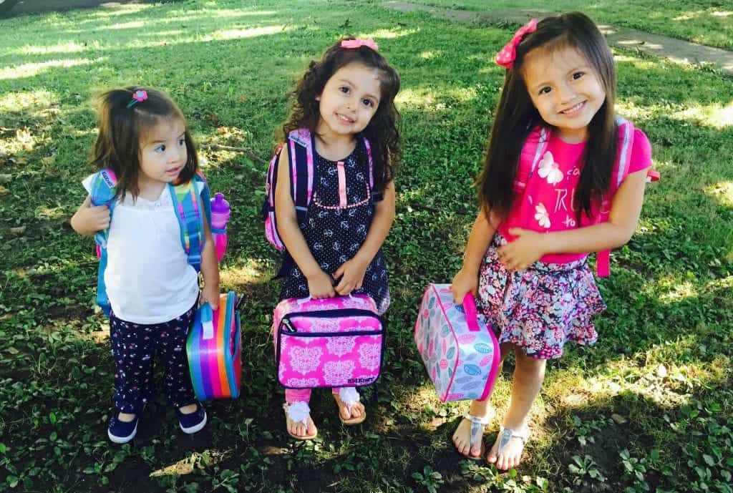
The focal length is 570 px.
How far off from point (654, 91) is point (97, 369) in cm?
683

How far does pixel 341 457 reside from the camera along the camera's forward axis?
253 centimetres

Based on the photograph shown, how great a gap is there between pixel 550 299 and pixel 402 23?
33.5 ft

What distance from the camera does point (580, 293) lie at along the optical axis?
222 centimetres

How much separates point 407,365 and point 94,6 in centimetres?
1565

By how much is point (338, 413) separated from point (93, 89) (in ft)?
18.9

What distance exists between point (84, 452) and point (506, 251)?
77.3 inches

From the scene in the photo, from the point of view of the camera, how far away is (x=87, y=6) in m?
14.9

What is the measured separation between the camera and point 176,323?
2.38m

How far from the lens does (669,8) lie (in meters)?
12.1

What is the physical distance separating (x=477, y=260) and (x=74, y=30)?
1199cm

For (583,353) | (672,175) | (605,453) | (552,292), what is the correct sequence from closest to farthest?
1. (552,292)
2. (605,453)
3. (583,353)
4. (672,175)

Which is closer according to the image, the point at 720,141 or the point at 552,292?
the point at 552,292

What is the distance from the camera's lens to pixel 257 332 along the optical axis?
3201 millimetres

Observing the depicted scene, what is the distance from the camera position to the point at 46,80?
7293 mm

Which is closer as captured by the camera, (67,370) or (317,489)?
(317,489)

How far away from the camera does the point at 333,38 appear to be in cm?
989

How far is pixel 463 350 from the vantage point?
2.20 meters

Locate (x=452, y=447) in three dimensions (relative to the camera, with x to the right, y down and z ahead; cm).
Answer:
(39, 92, 261)

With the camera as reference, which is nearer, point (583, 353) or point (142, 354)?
point (142, 354)

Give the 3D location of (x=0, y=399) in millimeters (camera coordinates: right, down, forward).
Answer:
(-1707, 714, 2662)

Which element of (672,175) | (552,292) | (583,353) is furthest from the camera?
(672,175)

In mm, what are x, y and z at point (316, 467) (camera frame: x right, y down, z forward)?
(-216, 962, 2484)
